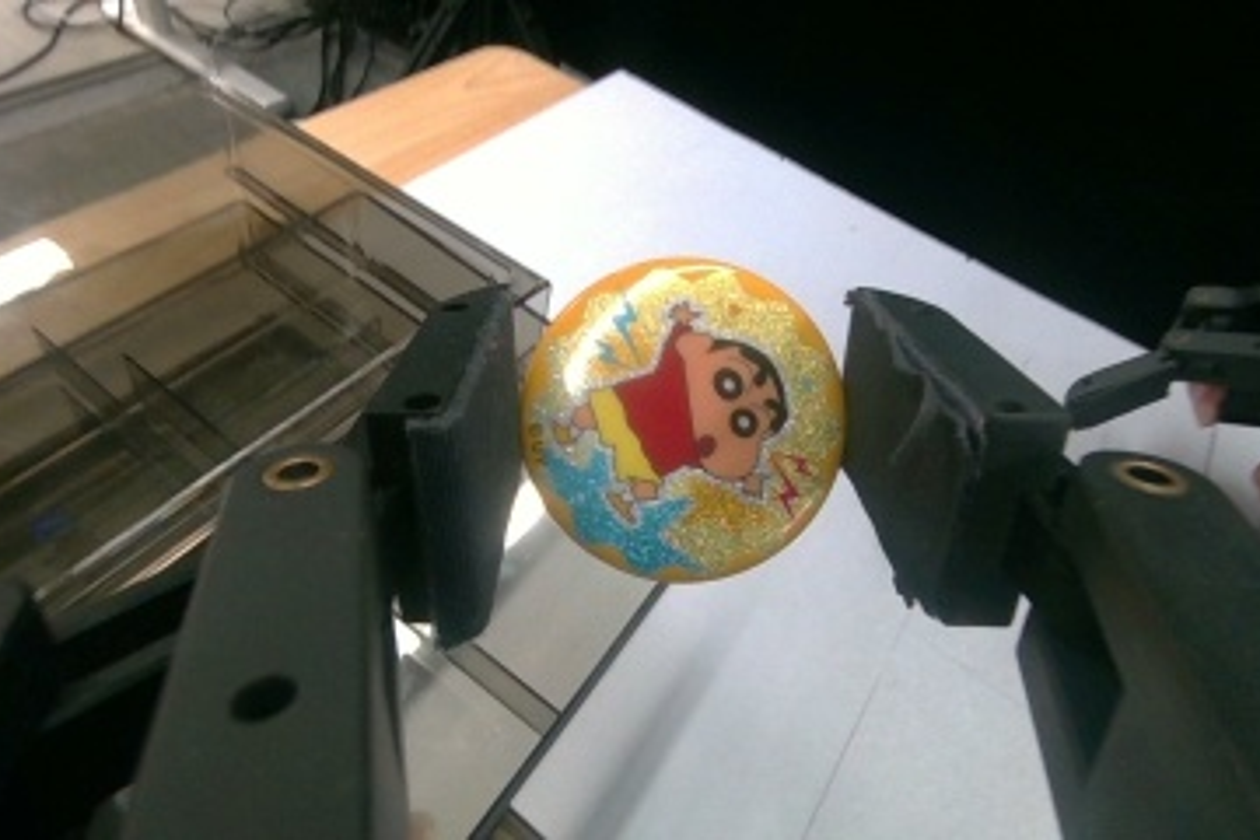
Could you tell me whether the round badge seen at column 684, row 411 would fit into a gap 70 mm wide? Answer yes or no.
Yes.
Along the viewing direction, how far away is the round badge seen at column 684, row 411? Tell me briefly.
Roughly 93 mm.
